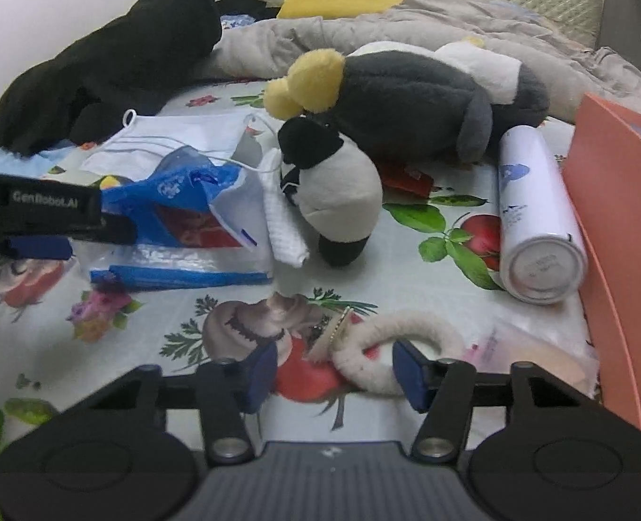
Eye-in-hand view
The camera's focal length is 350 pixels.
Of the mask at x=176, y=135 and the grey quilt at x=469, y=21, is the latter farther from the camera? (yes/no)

Yes.

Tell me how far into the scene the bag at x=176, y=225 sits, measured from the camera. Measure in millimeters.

225 mm.

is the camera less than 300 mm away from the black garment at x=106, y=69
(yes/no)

No.

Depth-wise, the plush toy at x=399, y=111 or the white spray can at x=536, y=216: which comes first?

It looks like the white spray can is nearer.

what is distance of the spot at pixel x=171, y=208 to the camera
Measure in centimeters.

The camera is 21.6 cm from the spot at pixel x=171, y=208.

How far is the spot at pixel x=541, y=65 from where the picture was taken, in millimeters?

I'd say 422 mm.

